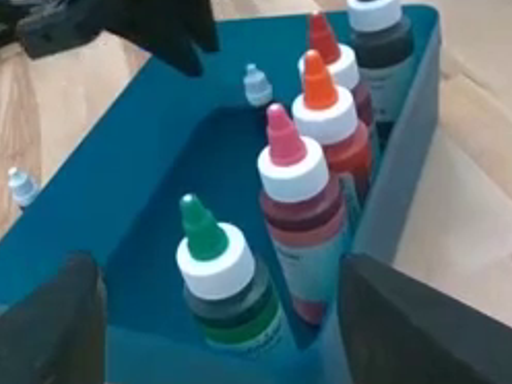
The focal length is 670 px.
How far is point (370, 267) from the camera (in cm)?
9.8
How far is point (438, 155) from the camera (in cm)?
39.1
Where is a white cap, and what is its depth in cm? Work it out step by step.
Pixel: (219, 275)
Endpoints: (185, 278), (247, 250)
Apparent span = √((247 - 185)² + (278 - 250)²) = 68 px
Actual span ≈ 2.5 cm
Depth = focal length × actual span / apparent span = 670 × 2.5 / 68 = 24.6 cm
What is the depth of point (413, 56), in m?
0.368
